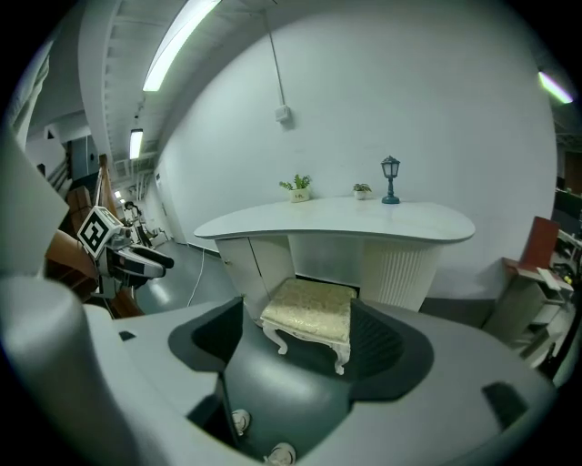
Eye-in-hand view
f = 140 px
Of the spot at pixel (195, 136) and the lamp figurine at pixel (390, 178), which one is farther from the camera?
The spot at pixel (195, 136) is the more distant one.
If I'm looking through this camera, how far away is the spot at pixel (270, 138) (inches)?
Around 35.8 in.
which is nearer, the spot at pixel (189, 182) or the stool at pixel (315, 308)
It looks like the stool at pixel (315, 308) is nearer.
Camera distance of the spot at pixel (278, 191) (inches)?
41.5 in, roughly.
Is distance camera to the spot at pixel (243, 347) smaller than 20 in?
no
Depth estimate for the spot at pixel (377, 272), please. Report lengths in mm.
421 mm or so.
